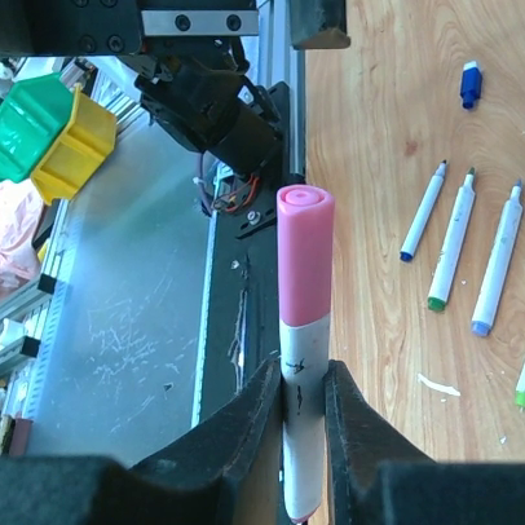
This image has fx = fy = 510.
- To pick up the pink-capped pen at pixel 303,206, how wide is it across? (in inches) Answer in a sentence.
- Side to side, the width of the pink-capped pen at pixel 303,206 is about 0.5 in.
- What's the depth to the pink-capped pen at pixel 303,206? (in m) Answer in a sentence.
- Seen from the camera, the pink-capped pen at pixel 303,206 lies at a depth of 0.099 m.
